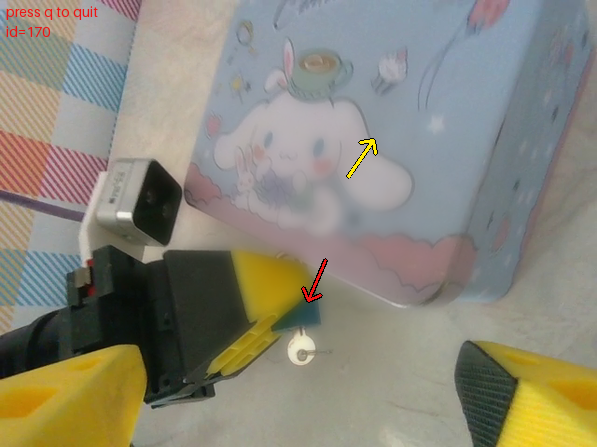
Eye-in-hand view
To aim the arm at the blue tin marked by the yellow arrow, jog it 2.7 cm to the right and 4.2 cm up.
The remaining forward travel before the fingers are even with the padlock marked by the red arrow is 7.5 cm.
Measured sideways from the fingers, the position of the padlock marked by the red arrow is 0.5 cm to the right.
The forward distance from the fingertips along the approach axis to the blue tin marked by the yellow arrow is 6.4 cm.
